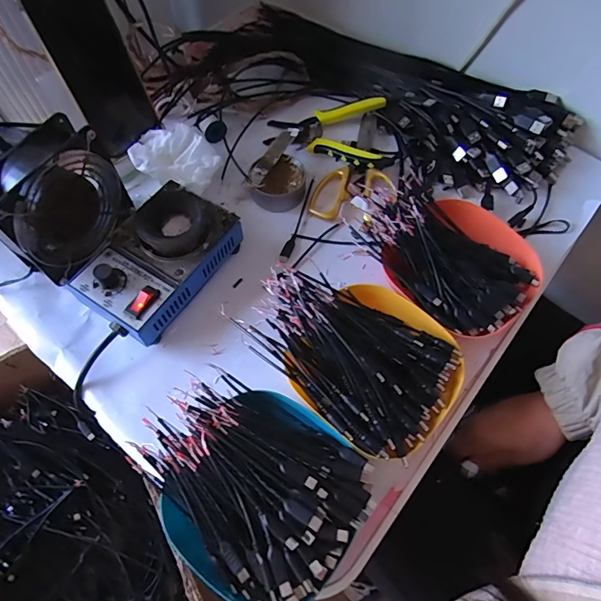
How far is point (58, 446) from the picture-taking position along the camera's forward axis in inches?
21.24

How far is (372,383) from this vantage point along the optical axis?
1.127ft

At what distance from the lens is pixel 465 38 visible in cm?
85.3

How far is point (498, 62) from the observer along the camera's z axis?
0.584 meters

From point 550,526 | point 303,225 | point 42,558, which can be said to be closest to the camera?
point 550,526

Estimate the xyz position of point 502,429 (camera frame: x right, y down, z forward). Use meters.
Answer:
(0.199, 0.128, 0.416)

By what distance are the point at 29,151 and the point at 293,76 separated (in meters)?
0.335

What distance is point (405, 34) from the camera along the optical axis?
2.967 feet

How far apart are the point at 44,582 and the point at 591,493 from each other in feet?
1.985

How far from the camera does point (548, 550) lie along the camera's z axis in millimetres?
271

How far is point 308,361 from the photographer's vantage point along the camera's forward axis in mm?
363

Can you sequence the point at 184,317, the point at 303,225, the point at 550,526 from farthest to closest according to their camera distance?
the point at 303,225, the point at 184,317, the point at 550,526

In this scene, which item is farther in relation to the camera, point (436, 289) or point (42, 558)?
point (42, 558)

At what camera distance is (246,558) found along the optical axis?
0.292 m

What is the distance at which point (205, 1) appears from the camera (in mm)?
813

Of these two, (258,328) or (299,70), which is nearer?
(258,328)

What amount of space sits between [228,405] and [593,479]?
26.3cm

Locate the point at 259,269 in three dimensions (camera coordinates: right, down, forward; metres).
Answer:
(-0.043, -0.032, 0.444)

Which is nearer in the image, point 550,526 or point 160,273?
point 550,526

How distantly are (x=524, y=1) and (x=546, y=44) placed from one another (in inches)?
2.95

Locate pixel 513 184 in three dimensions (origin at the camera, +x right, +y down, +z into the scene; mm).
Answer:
(241, -132, 482)

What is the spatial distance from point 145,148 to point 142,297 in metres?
0.195

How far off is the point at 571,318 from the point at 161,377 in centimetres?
44.7
